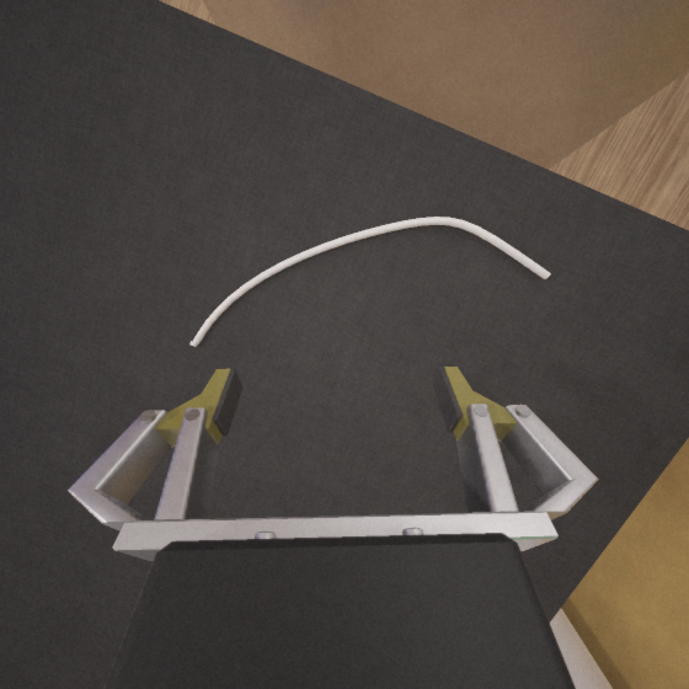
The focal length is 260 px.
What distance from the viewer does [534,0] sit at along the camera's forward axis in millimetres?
393

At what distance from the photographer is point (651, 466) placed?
0.747ft

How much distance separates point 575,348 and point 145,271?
1.212 ft

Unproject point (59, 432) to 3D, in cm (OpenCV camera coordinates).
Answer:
(-28.7, 8.9, 26.6)

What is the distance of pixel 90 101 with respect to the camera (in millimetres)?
213

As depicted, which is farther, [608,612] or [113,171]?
[608,612]

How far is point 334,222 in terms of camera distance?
0.214 metres

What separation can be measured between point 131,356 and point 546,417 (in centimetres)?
37.7

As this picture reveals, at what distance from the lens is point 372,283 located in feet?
0.721

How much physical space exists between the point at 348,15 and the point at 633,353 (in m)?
0.768

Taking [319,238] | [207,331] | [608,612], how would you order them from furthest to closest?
[608,612] → [207,331] → [319,238]

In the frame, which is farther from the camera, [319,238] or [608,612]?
[608,612]

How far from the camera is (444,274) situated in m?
0.214

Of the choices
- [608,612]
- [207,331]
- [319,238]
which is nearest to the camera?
[319,238]

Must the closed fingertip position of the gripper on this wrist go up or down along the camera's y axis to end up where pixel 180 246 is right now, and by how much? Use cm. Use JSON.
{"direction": "up", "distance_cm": 9.8}

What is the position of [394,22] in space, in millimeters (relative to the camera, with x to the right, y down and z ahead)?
(95, -614, 505)

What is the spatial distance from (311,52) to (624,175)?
1.062 m

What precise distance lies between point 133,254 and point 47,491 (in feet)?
0.893

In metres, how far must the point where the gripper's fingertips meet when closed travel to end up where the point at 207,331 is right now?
0.175

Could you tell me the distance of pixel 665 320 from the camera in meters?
0.208

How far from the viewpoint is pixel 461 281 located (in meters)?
0.214

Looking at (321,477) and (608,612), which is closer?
(321,477)

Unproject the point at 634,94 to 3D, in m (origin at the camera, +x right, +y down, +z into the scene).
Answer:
(0.496, -0.429, 0.453)

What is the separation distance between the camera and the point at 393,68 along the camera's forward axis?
600 millimetres

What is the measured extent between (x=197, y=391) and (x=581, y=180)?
1.301 metres

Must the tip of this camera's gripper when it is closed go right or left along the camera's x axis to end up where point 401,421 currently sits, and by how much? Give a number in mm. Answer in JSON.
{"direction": "right", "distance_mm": 54}

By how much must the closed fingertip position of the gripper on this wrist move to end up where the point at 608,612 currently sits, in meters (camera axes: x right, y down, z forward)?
(0.386, 0.375, 0.272)
